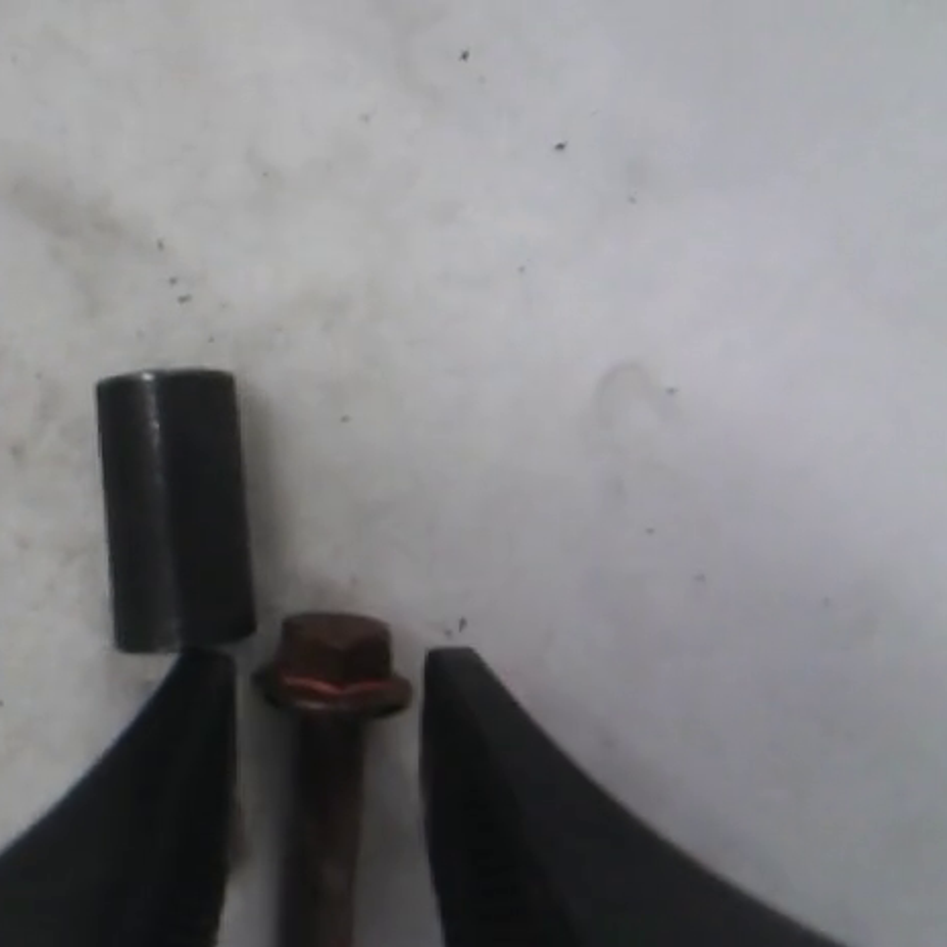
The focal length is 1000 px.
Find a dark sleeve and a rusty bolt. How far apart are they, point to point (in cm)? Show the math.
Dark sleeve: at (172, 513), depth ≈ 12.0 cm
Rusty bolt: at (325, 837), depth ≈ 12.9 cm
Gap in the image plane ≈ 4.6 cm
Depth gap = 12.9 - 12.0 = 0.9 cm
Distance = √(gap in the image plane² + depth gap²) = √(4.6² + 0.9²) = 4.7 cm
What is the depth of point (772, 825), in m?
0.14
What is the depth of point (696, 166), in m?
0.14
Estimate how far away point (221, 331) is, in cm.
13.7
